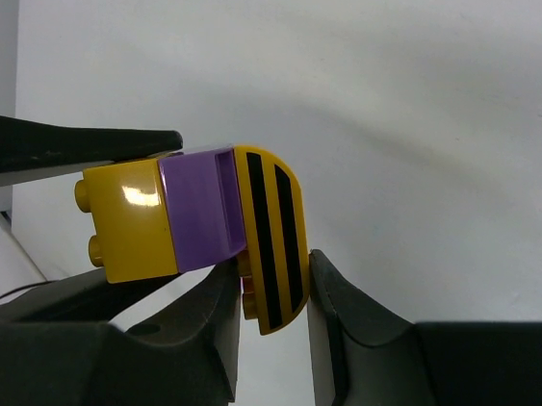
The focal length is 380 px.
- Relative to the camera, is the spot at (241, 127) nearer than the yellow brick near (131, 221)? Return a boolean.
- false
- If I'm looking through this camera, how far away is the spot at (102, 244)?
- 0.099 metres
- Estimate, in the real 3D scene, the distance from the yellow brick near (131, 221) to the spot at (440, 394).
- 0.083 metres
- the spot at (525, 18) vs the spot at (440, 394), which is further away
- the spot at (525, 18)
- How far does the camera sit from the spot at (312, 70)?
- 0.241 metres
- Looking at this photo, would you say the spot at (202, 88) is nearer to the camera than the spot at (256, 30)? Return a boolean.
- false
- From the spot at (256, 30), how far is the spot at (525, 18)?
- 0.164 metres
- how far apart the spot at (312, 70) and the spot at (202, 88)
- 0.105 metres
